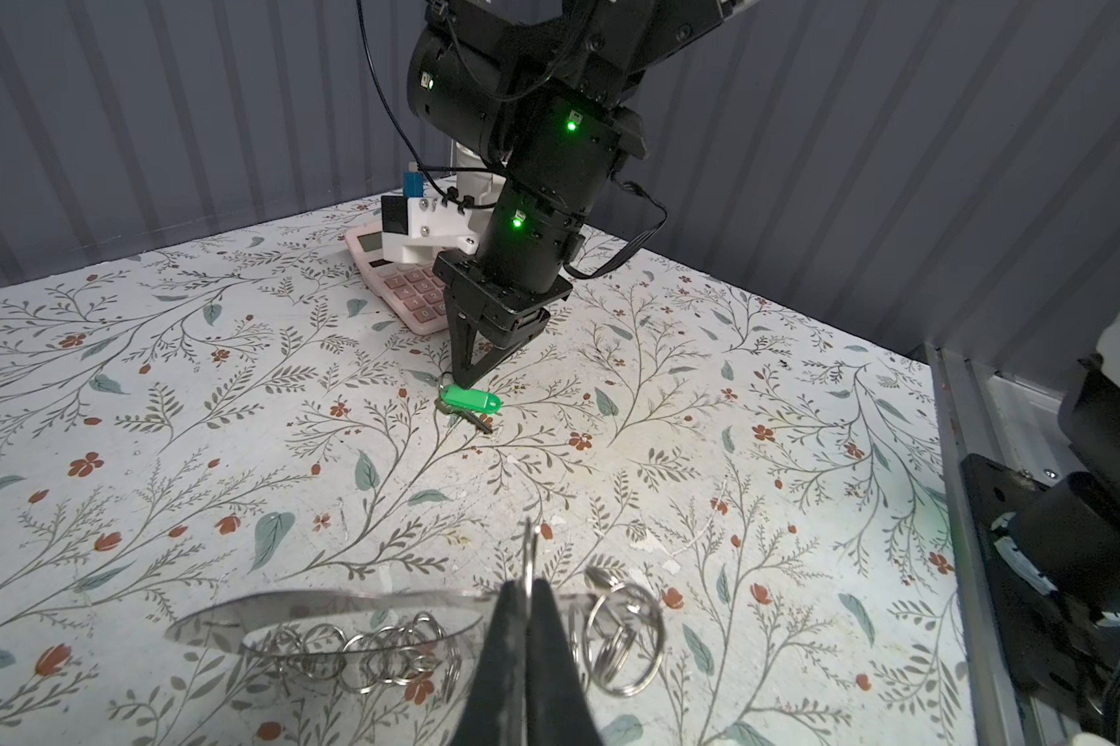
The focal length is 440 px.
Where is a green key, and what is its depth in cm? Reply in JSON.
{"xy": [472, 400], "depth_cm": 33.8}
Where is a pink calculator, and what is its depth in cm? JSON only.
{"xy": [407, 286], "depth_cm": 42.6}
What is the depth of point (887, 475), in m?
0.355
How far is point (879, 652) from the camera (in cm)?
24.7
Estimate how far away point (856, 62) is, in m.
0.466
